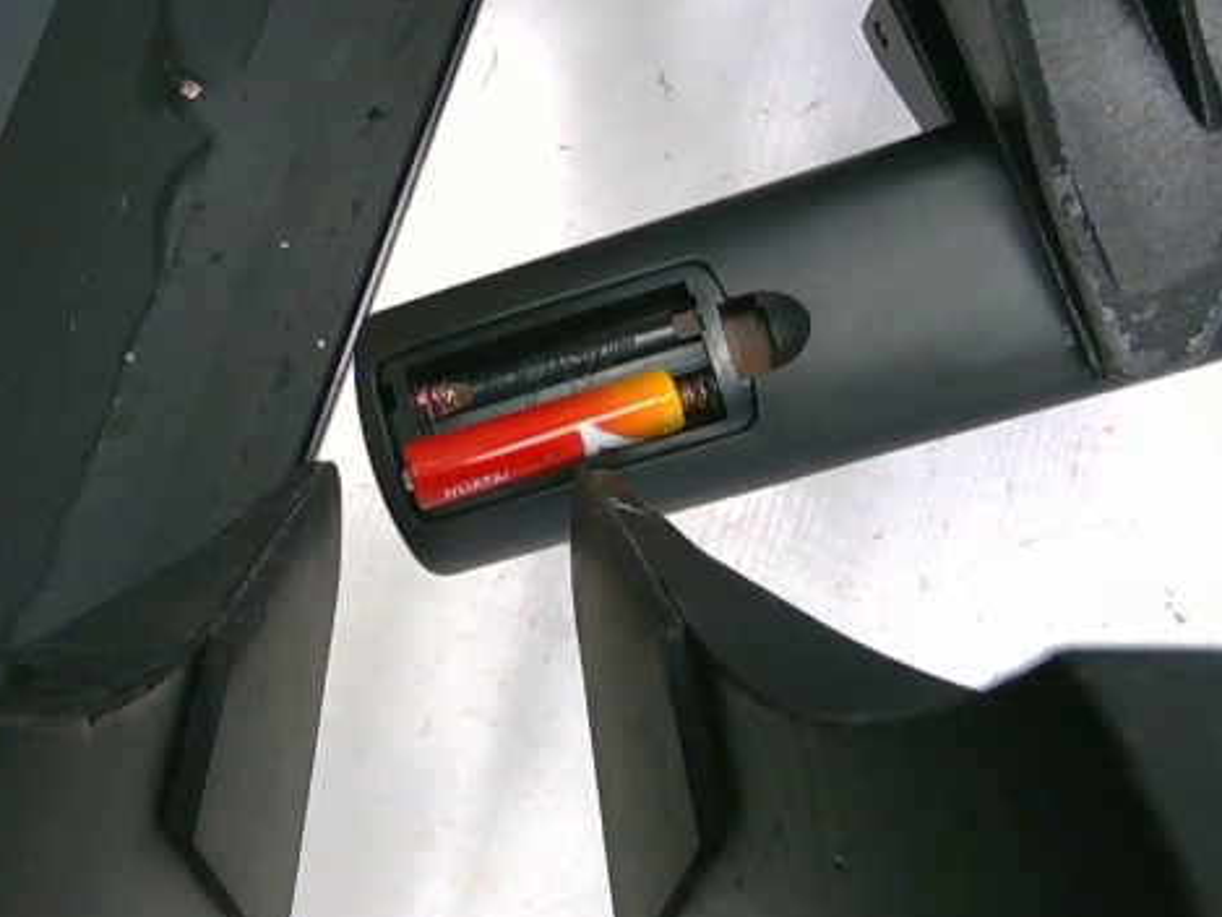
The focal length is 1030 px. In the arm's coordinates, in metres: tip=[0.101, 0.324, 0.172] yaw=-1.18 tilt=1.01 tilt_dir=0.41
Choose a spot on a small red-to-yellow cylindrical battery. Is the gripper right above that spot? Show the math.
Small red-to-yellow cylindrical battery: at (485, 457)
Going straight down, the gripper lands at: (453, 499)
Offset right in the picture ≈ 0.005 m
Offset up in the picture ≈ 0.007 m
Picture right, in the arm's axes = (cos(yaw), sin(yaw)) = (cos(-1.18), sin(-1.18)) = (0.381, -0.925)
Picture up, in the arm's axes = (-sin(yaw), cos(yaw)) = (0.925, 0.381)
Move = offset right × picture right + offset up × picture up = 0.005 × (0.381, -0.925) + 0.007 × (0.925, 0.381) = (0.008, -0.002) m
New position = tip + move = (0.101, 0.324) + (0.008, -0.002) = (0.109, 0.322) m
Length of the move = √(0.008² + (-0.002)²) = 0.008 m
Lined up (within 0.02 m)? 0.008 < 0.02, so yes
